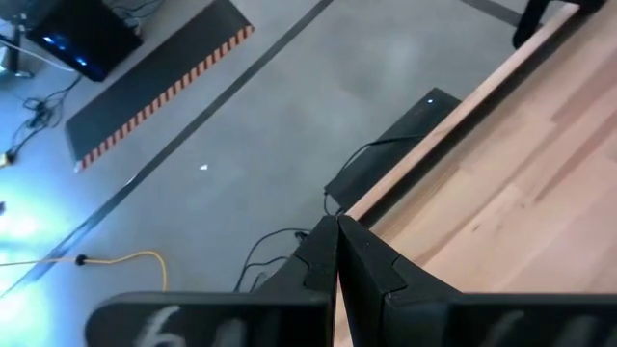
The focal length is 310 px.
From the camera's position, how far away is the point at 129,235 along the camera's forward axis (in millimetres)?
1741

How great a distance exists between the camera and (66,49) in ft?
6.612

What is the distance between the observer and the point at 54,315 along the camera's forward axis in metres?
1.723

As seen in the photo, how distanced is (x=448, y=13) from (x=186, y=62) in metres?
1.608

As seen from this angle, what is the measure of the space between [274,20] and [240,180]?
1.054 metres

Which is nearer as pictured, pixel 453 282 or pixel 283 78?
pixel 453 282

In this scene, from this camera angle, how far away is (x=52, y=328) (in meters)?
1.699

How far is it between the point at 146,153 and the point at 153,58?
0.753 metres

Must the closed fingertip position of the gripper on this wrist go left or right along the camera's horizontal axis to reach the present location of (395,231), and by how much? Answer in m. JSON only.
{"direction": "right", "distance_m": 0.123}

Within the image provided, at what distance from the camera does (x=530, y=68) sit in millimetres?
506

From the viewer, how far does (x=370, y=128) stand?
4.965 ft

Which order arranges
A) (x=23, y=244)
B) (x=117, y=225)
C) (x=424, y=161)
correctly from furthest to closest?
1. (x=23, y=244)
2. (x=117, y=225)
3. (x=424, y=161)

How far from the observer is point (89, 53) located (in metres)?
2.114

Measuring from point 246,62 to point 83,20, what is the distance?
43.33 inches

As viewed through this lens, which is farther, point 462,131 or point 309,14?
point 309,14

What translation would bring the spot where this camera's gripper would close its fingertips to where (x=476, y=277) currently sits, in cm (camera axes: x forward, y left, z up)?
(32.7, -22.4, -12.3)

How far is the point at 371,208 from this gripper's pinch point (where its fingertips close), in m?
0.402

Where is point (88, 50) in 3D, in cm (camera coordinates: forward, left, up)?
(210.4, 151.8, 85.9)

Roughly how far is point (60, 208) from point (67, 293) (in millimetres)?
566

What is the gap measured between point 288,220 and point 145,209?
34.85 inches

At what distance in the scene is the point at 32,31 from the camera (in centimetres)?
185.0

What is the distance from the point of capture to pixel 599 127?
0.453m

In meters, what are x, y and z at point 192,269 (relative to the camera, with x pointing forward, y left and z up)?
(1.556, 0.593, -0.465)

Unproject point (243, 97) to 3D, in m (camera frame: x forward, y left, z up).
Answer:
(1.816, 0.392, 0.458)

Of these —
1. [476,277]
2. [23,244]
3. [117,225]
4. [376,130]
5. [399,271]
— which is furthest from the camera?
[23,244]

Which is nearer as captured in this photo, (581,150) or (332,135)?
(581,150)

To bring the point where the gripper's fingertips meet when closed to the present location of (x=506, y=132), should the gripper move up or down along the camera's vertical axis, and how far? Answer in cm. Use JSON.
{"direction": "up", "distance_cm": 8.8}
